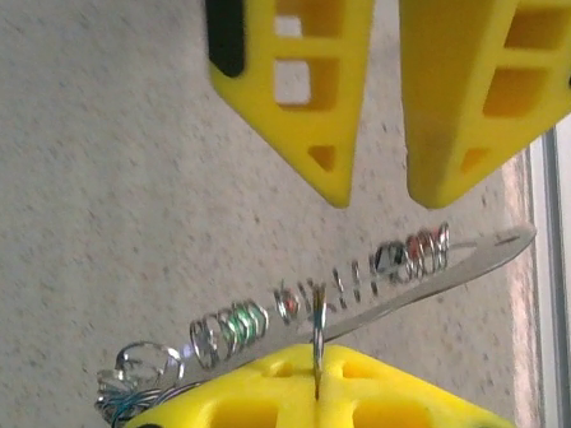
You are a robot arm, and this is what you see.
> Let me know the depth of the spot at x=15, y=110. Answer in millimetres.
381 millimetres
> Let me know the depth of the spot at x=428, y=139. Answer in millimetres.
99 millimetres
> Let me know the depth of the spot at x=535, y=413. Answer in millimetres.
324 millimetres
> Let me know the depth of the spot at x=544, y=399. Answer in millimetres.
323 millimetres
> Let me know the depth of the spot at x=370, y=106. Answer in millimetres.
347 millimetres
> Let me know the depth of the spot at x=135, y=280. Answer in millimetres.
363 millimetres
